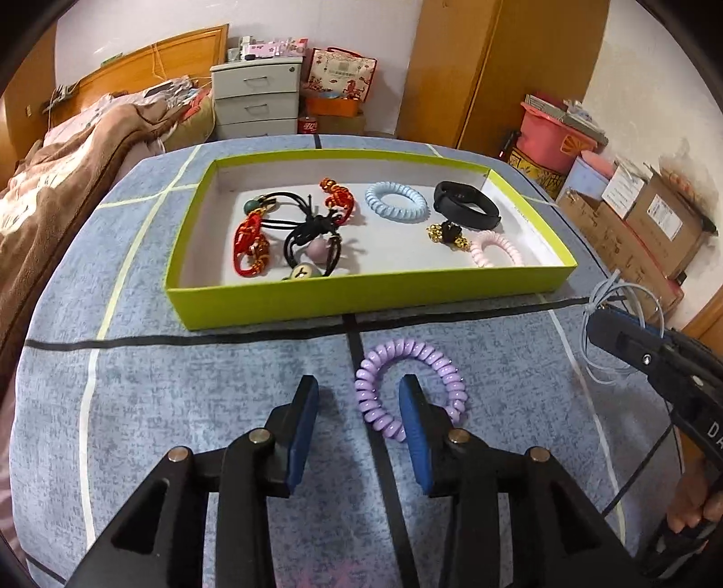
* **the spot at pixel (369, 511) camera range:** 9.4 cm
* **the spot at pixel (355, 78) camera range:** 109.1 cm
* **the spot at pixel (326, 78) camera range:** 106.8 cm
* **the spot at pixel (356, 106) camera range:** 120.0 cm
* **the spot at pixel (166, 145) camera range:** 61.7 cm
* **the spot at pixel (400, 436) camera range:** 11.4 cm
